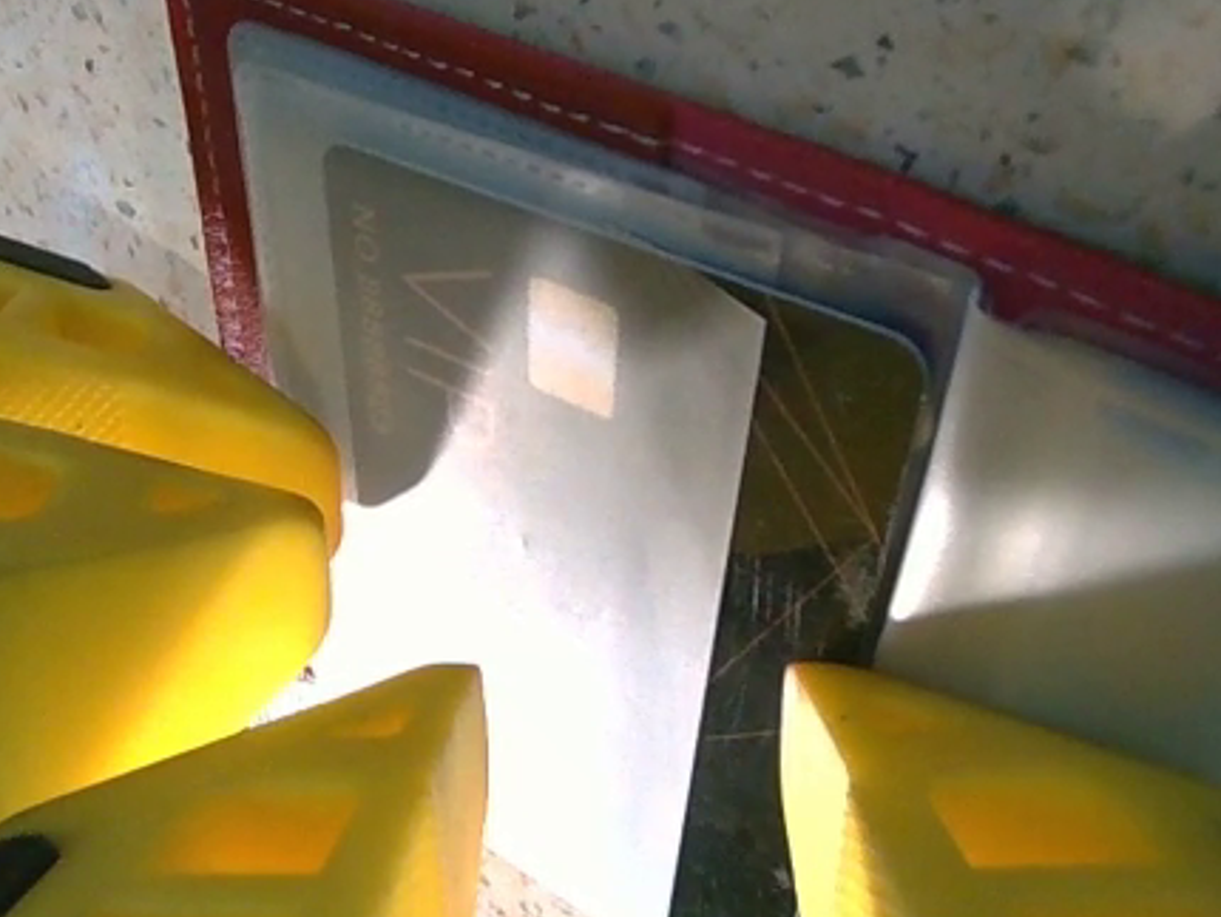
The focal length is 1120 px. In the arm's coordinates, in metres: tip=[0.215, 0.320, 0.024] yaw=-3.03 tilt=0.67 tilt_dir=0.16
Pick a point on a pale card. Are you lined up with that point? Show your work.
Pale card: at (557, 495)
Spot straight below the gripper: (694, 657)
Error right in the picture ≈ -0.016 m
Error up in the picture ≈ 0.011 m
Picture right, in the arm's axes = (cos(yaw), sin(yaw)) = (cos(-3.03), sin(-3.03)) = (-0.994, -0.111)
Picture up, in the arm's axes = (-sin(yaw), cos(yaw)) = (0.111, -0.994)
Move = error right × picture right + error up × picture up = -0.016 × (-0.994, -0.111) + 0.011 × (0.111, -0.994) = (0.017, -0.009) m
Target = tip + move = (0.215, 0.320) + (0.017, -0.009) = (0.232, 0.311) m
Distance to move = √(0.017² + (-0.009)²) = 0.019 m
Lined up (within 0.02 m)? 0.019 < 0.02, so yes
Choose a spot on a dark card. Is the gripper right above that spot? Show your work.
Dark card: at (819, 441)
Spot straight below the gripper: (694, 657)
Error right in the picture ≈ 0.010 m
Error up in the picture ≈ 0.027 m
Picture right, in the arm's axes = (cos(yaw), sin(yaw)) = (cos(-3.03), sin(-3.03)) = (-0.994, -0.111)
Picture up, in the arm's axes = (-sin(yaw), cos(yaw)) = (0.111, -0.994)
Move = error right × picture right + error up × picture up = 0.010 × (-0.994, -0.111) + 0.027 × (0.111, -0.994) = (-0.007, -0.028) m
Target = tip + move = (0.215, 0.320) + (-0.007, -0.028) = (0.208, 0.292) m
Distance to move = √((-0.007)² + (-0.028)²) = 0.029 m
Lined up (within 0.02 m)? 0.029 ≥ 0.02, so no
